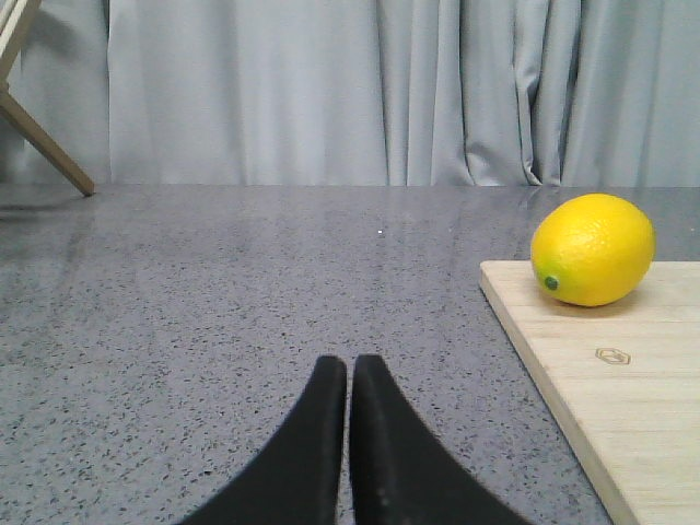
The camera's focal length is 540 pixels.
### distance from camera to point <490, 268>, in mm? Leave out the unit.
403

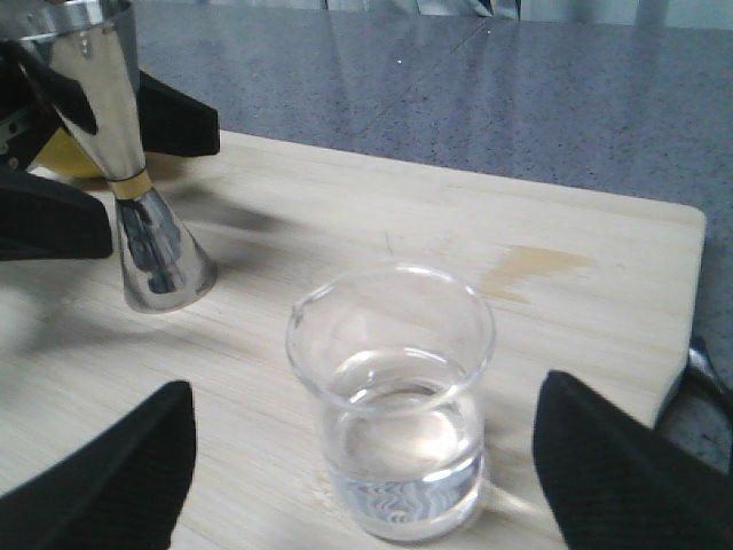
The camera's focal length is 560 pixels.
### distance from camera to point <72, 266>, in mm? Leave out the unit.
271

